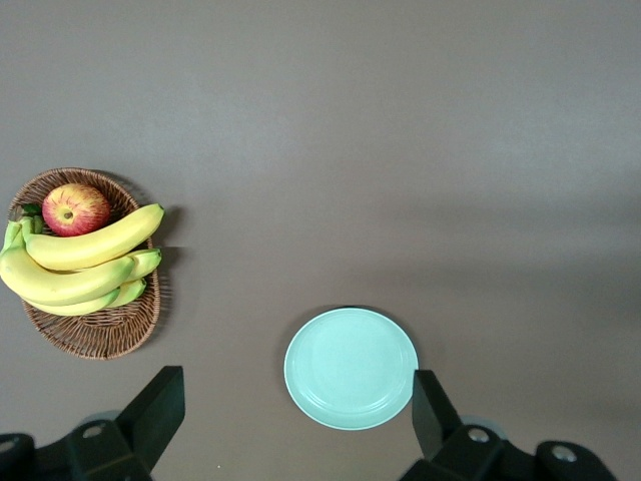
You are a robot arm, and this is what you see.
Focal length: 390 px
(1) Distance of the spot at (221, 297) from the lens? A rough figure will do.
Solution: 23 in.
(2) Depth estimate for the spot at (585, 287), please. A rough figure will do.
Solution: 22 in.
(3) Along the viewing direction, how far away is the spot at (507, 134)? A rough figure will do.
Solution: 21 in.
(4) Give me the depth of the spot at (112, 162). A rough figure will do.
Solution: 22 in.
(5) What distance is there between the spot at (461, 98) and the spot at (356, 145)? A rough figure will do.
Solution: 6 in.
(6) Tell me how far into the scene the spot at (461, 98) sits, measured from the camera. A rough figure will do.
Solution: 20 in.
